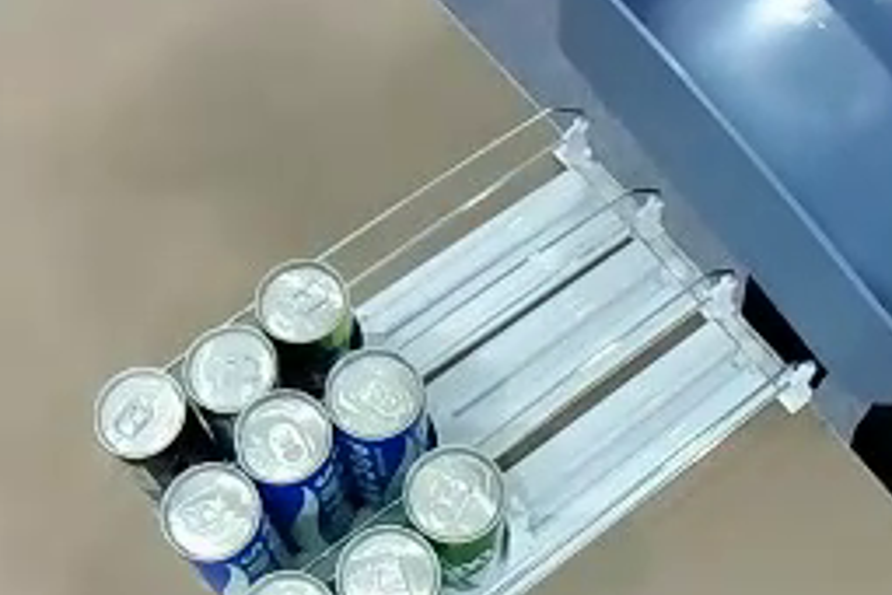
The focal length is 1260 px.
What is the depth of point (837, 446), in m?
0.797
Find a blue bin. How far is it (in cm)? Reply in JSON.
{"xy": [844, 50], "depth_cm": 62.0}
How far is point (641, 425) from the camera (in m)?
0.792
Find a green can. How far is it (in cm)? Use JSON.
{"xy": [386, 575], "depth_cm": 61.2}
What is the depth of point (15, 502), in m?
0.761
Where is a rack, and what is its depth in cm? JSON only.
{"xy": [578, 351], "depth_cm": 80.9}
